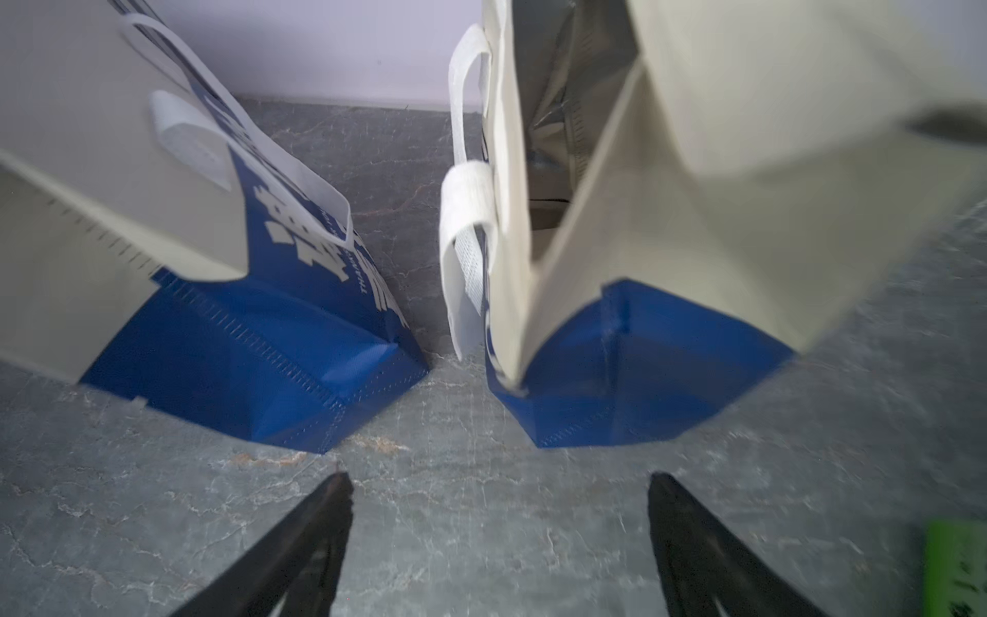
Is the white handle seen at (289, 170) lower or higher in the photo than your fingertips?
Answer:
The white handle seen at (289, 170) is higher in the photo.
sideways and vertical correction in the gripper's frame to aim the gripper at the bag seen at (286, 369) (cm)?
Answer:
The in-plane displacement from the gripper axis to the bag seen at (286, 369) amounts to 13.3 cm to the left and 4.4 cm down.
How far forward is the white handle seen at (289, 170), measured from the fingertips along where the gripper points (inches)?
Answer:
Approx. 7.4 in.
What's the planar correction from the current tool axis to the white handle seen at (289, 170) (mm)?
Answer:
Move 145 mm to the left and 56 mm up.
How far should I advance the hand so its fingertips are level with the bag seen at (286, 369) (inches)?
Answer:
Around 4.4 in forward.
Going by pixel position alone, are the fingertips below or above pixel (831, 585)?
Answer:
In the image, the fingertips are above pixel (831, 585).
